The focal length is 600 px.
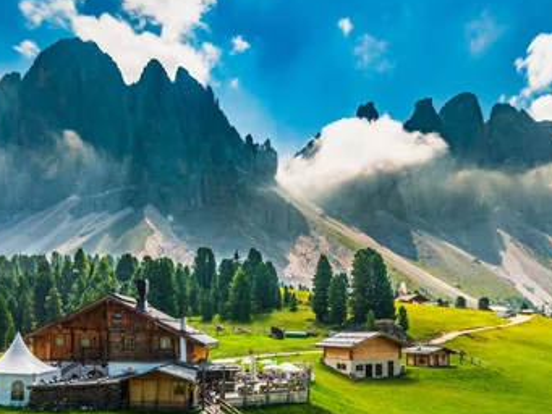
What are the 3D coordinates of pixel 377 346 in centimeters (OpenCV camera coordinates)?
(1115, 1560, 6869)

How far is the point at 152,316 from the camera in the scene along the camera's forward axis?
53.9m

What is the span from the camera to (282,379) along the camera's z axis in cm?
5088

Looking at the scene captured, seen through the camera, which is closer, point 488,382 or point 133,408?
point 133,408

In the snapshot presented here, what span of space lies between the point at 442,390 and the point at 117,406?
34508mm

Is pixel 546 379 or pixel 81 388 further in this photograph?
pixel 546 379

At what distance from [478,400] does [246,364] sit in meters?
22.2

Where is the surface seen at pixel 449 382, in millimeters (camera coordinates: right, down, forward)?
(17979, 18446, 65637)

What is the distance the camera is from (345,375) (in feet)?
220

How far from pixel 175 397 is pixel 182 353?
11584 mm

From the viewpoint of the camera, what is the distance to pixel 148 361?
174 ft

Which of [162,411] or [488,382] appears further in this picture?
[488,382]

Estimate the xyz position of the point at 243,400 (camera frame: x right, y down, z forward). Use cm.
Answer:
(-241, 1384, 4357)

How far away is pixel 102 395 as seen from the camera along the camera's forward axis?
41379 millimetres

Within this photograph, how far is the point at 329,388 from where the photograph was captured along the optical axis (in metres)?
55.4

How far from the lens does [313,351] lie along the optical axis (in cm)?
8148

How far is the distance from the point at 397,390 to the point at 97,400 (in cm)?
3180

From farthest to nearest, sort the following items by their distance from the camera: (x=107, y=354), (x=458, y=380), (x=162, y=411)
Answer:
(x=458, y=380) → (x=107, y=354) → (x=162, y=411)

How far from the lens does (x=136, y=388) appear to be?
137 ft

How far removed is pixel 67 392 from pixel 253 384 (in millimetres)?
13604

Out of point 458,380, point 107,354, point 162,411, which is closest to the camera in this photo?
point 162,411

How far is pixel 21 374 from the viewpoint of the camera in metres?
43.1

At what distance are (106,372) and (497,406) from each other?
3451 centimetres
